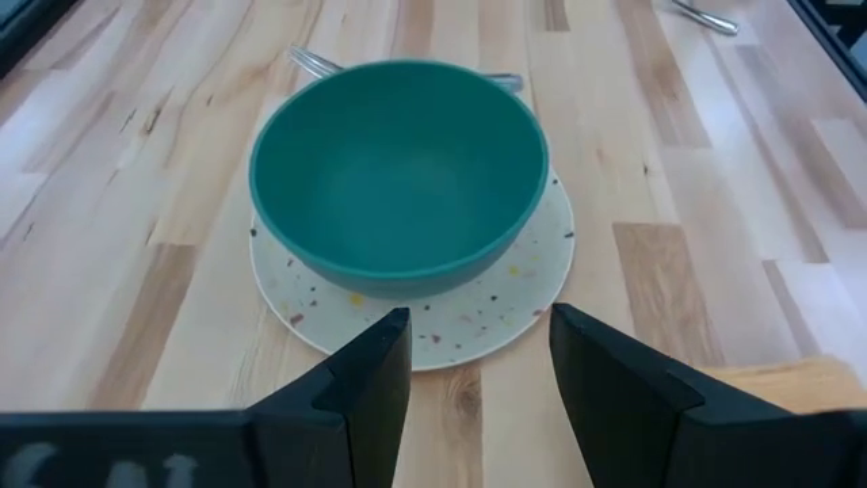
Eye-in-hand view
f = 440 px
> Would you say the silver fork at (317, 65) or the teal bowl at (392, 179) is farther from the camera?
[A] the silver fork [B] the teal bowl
A
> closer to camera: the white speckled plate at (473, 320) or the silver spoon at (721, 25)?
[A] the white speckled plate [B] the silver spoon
A
